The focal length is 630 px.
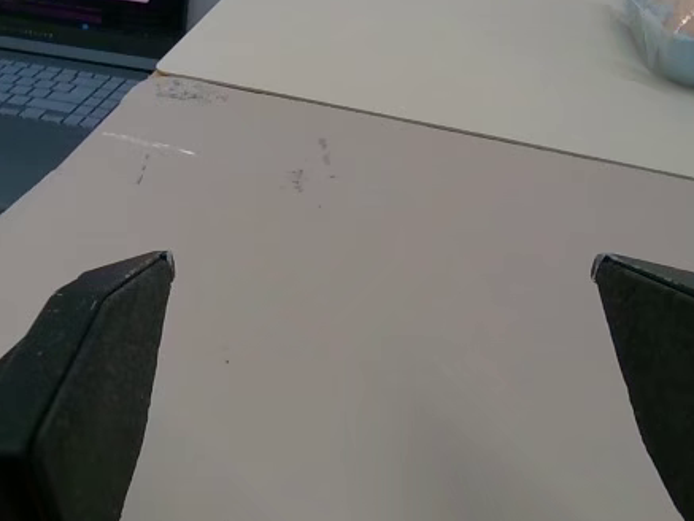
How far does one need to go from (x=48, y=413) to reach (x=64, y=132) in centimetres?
43.1

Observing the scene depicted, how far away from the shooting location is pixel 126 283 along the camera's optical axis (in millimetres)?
83

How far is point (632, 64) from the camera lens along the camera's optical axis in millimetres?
407

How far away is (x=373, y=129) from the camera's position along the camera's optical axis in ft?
0.950

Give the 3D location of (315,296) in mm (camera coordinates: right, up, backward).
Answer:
(-10, -11, -198)

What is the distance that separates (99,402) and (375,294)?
137 mm

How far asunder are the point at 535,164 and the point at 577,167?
0.77 inches

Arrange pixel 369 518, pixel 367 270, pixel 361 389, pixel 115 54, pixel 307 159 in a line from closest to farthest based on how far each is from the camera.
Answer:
1. pixel 369 518
2. pixel 361 389
3. pixel 367 270
4. pixel 307 159
5. pixel 115 54

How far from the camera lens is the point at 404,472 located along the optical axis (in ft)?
0.493

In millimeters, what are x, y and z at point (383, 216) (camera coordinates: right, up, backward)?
(14, 17, -237)

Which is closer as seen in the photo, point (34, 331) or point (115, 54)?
point (34, 331)

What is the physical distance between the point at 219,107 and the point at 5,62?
1.161 feet

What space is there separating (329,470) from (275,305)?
0.059 meters

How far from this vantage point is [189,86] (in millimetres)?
300

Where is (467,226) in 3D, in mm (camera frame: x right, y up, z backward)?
(46, 13, -239)

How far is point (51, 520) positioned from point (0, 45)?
2.098 ft

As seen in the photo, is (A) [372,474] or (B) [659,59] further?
(B) [659,59]

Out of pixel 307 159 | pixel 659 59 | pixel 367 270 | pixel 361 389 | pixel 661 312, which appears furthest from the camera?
pixel 659 59

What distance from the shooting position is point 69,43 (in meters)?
0.602

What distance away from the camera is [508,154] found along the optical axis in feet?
0.941

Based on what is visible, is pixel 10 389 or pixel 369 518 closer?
pixel 10 389

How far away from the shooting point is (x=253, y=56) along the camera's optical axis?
1.107 ft

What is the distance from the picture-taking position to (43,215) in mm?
211
